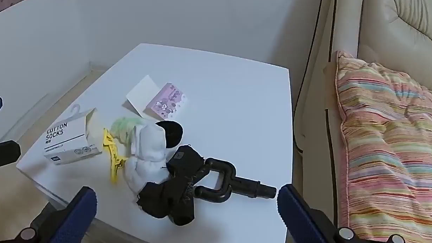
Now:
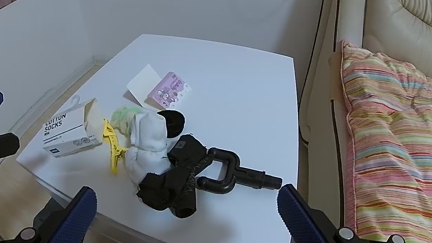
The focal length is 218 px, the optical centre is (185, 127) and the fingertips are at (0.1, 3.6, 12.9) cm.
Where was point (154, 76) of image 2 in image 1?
[153, 86]
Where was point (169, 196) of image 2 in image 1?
[168, 205]
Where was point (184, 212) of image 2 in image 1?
[182, 219]
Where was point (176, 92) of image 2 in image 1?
[174, 103]
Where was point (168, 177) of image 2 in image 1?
[167, 186]
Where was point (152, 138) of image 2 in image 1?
[151, 148]
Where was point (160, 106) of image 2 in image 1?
[159, 116]
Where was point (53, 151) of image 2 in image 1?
[54, 158]
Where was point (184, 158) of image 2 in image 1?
[182, 168]
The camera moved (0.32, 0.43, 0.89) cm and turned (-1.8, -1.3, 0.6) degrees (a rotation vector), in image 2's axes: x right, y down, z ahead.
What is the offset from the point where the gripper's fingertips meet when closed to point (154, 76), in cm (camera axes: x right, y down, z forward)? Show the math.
Same point in image 1: (153, 86)
Lens distortion: small
Corrected for the turn = (153, 86) rotated by (1.8, 1.3, -0.6) degrees = (157, 79)
Disparity in x = 157 − 154 = 3 px, too small to triangulate
Estimated depth ≈ 32.2 cm
Right of the camera ≈ -4.7 cm
Down from the camera ≈ -7.9 cm
From the fingertips = (right, down, depth) − fingertips = (-4.7, -7.9, 32.2) − (0.1, 3.6, 12.9) = (-4.8, -11.5, 19.3) cm
Would closing now pinch that exact spot? no
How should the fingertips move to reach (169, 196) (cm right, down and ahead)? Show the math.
Same point in image 1: (168, 205)
Lens distortion: small
Corrected for the turn = (168, 205) rotated by (1.8, 1.3, -0.6) degrees = (174, 197)
Disparity in x = 174 − 169 = 5 px, too small to triangulate
Estimated depth ≈ 17.7 cm
Right of the camera ≈ -1.4 cm
Down from the camera ≈ 5.8 cm
From the fingertips = (right, down, depth) − fingertips = (-1.4, 5.8, 17.7) − (0.1, 3.6, 12.9) = (-1.5, 2.2, 4.8) cm
Would closing now pinch that exact spot? no
